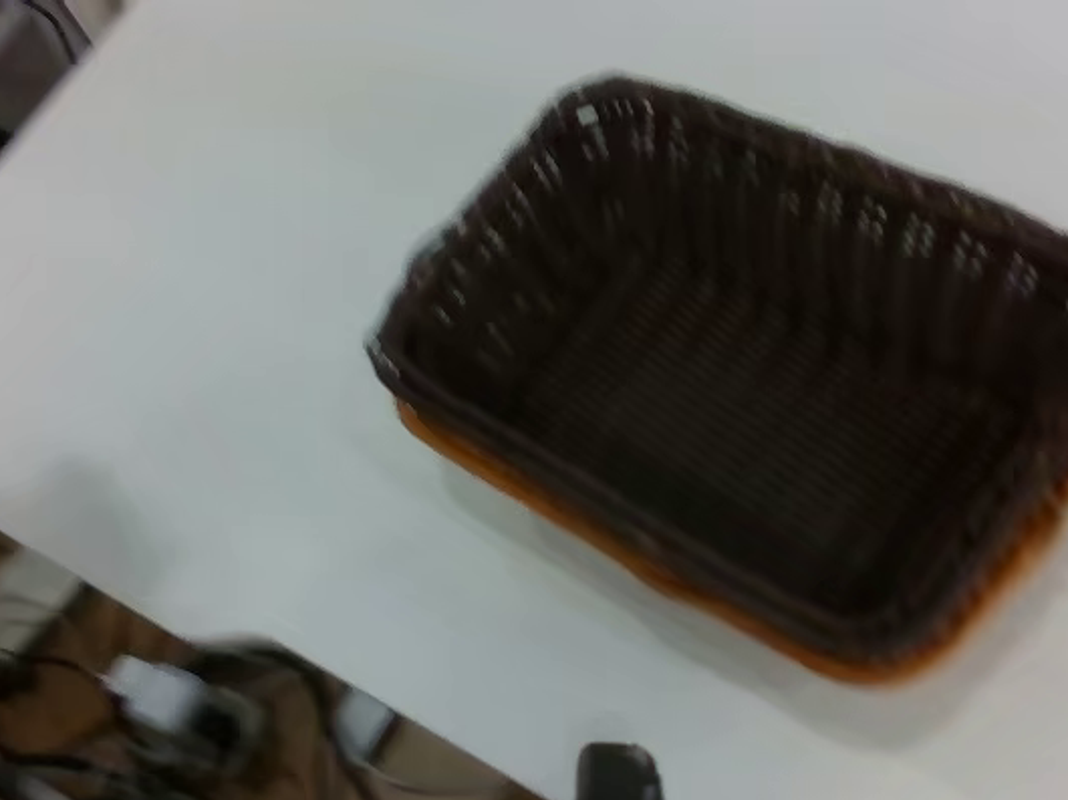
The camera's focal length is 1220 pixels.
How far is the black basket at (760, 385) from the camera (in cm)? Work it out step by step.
True size ~ 32.1 cm
Edges: (483, 189), (1055, 509)
Size in pixels = sqrt((1055 - 483)**2 + (509 - 189)**2) = 655 px
Distance from the camera = focal length * true size / size in pixels = 1220 * 32.1 / 655 = 59.8 cm
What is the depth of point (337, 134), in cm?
87.6
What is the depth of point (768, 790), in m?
0.578
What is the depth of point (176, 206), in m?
0.896
